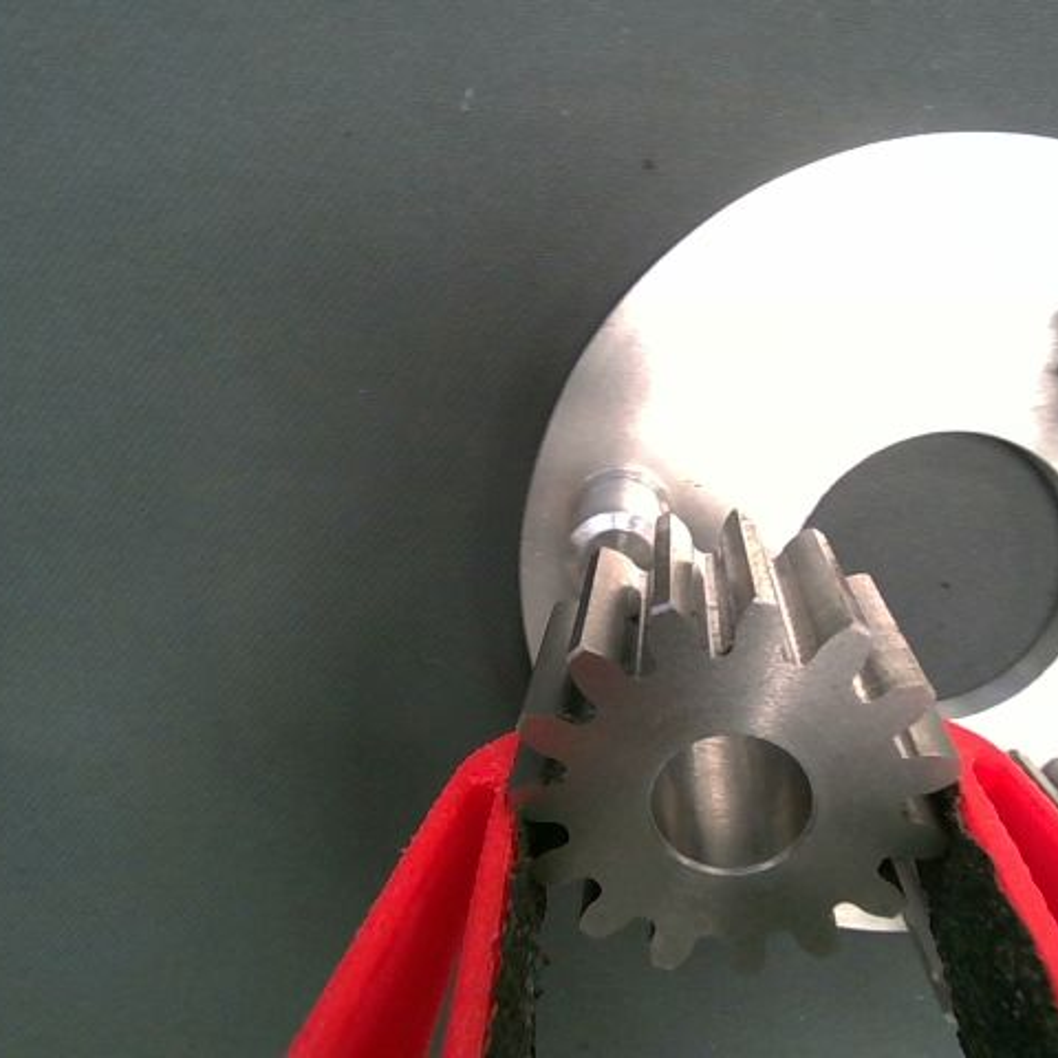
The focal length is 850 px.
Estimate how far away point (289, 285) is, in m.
0.13
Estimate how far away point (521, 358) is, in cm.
13.5
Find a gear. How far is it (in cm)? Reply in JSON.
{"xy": [732, 704], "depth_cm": 7.5}
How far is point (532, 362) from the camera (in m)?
0.14
